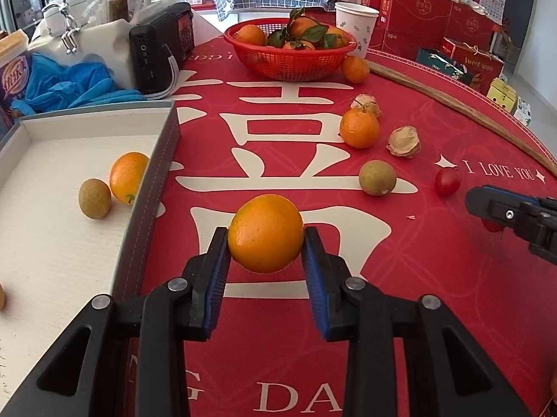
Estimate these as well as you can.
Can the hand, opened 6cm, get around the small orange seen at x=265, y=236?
yes
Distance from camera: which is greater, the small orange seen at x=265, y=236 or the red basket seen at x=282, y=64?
the red basket
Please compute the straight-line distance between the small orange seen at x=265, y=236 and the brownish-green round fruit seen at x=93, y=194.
12.1cm
